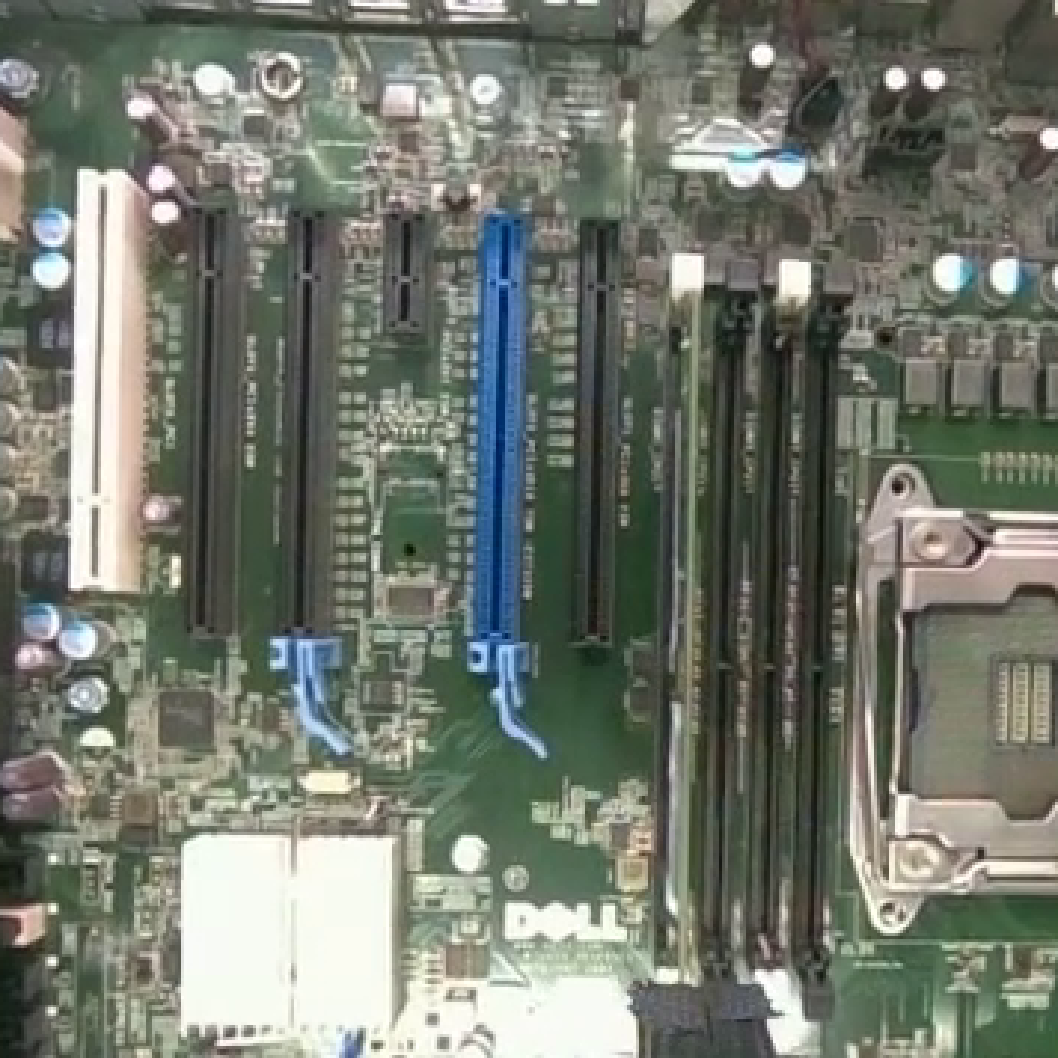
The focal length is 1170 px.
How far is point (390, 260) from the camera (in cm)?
24.5
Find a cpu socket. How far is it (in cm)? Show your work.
Pixel: (1029, 759)
Edge pixels: (1029, 891), (1034, 514)
Span in pixels = √((1034 - 1029)² + (891 - 514)²) = 377 px
Physical span ≈ 8.3 cm
Distance from the camera = focal length × physical span / span in pixels = 1170 × 8.3 / 377 = 25.8 cm
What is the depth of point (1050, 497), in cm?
26.0
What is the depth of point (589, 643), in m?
0.249
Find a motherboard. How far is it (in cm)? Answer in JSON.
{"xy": [759, 494], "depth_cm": 25.6}
